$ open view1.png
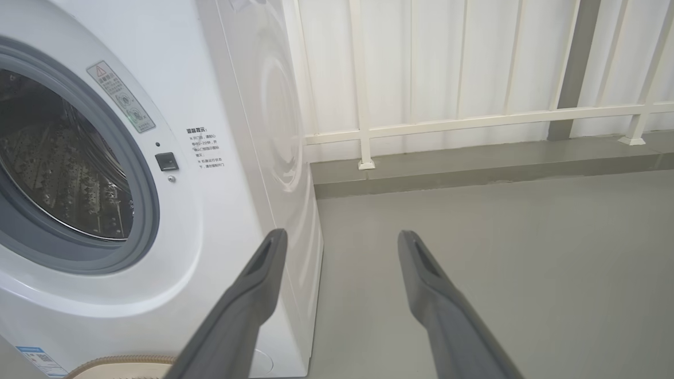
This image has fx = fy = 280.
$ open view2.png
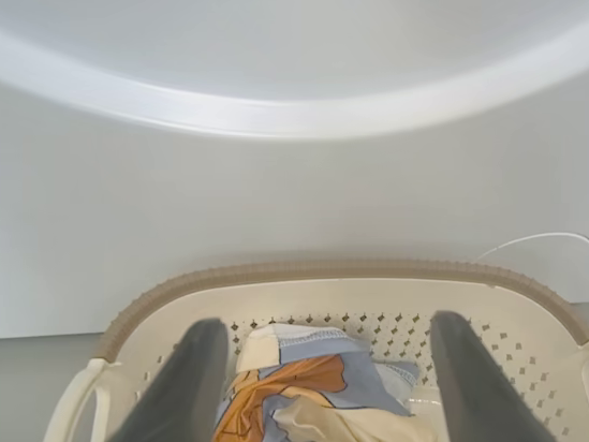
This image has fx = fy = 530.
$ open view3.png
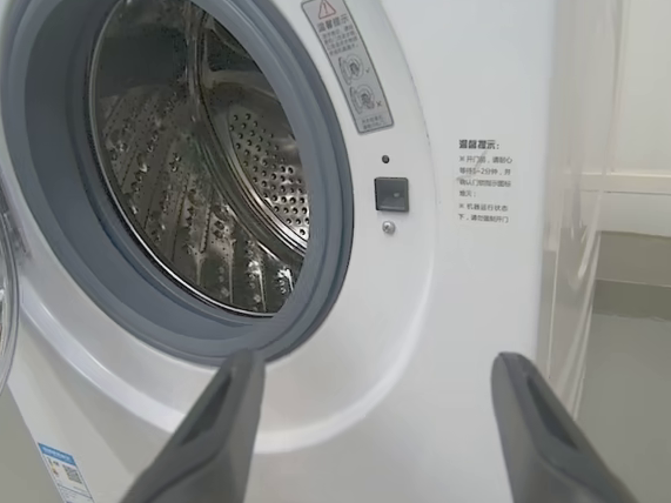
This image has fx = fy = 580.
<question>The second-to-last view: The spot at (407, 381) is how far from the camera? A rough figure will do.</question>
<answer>Approx. 38 cm</answer>
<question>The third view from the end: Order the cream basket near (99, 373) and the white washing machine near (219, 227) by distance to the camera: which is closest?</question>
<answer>The white washing machine</answer>
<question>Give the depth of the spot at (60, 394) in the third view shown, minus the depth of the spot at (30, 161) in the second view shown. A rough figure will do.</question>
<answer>35 cm</answer>
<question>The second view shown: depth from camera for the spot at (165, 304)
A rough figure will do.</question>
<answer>Approx. 31 cm</answer>
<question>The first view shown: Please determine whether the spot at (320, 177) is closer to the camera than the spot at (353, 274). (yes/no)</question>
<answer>No</answer>
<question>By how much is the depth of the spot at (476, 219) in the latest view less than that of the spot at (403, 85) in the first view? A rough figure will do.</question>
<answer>87 cm</answer>
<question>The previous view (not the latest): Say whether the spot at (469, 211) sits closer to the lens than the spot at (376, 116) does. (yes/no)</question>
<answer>No</answer>
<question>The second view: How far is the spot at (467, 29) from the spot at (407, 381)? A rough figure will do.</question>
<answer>Approx. 25 cm</answer>
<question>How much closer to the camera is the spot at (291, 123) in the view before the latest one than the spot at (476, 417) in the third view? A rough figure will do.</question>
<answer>10 cm</answer>
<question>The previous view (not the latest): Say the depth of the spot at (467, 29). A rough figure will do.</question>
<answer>Approx. 25 cm</answer>
